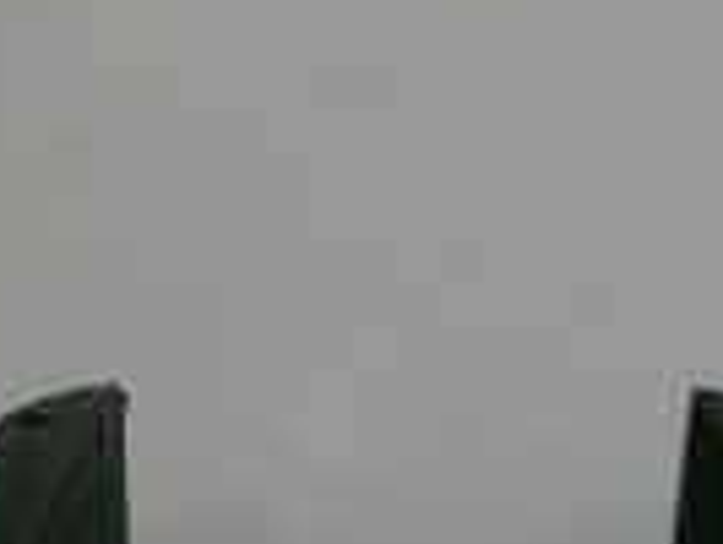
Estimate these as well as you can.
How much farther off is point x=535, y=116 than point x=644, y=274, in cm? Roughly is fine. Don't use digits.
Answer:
three centimetres
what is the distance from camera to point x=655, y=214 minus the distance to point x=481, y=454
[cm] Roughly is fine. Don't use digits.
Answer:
four centimetres
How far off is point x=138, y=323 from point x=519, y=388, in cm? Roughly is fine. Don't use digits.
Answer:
five centimetres
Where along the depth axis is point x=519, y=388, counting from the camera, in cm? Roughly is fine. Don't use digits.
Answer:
sixteen centimetres
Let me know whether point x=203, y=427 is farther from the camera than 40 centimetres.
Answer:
no
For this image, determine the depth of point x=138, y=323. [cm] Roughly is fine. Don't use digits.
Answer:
seventeen centimetres
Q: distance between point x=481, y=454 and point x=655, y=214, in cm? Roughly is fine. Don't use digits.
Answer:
six centimetres
